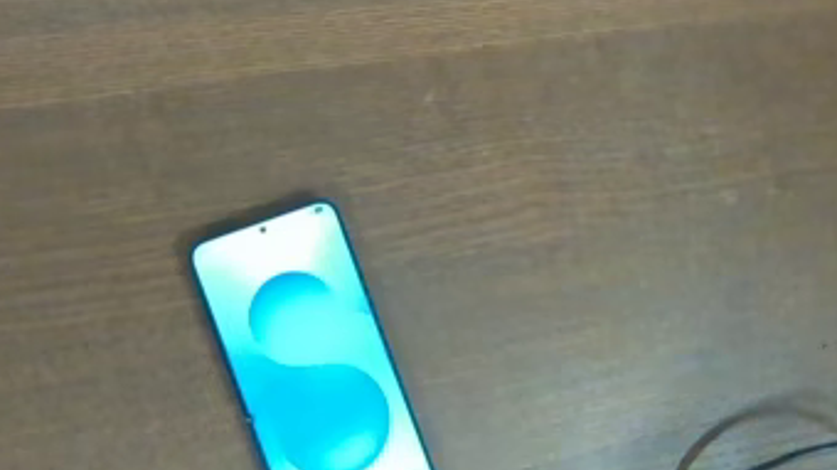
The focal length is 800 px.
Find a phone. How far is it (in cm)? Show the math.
Location: (308, 355)
Edge pixels: (241, 403), (386, 349)
Size in the image = √((386 − 241)² + (403 − 349)²) = 155 px
Physical size ≈ 7.4 cm
Distance from the camera = focal length × physical size ÷ size in the image = 800 × 7.4 ÷ 155 = 38.2 cm
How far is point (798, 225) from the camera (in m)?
0.464
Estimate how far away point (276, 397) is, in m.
0.380
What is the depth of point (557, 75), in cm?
43.8
